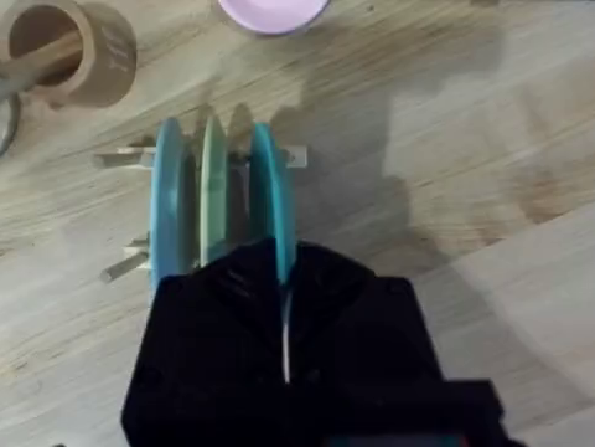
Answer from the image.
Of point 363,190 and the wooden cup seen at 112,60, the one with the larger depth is point 363,190.
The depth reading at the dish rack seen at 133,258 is 11.5 inches.
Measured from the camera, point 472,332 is 12.8 inches away.
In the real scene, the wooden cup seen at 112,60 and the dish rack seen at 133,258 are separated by 4.9 inches, point to point.
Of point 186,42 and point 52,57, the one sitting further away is point 186,42.
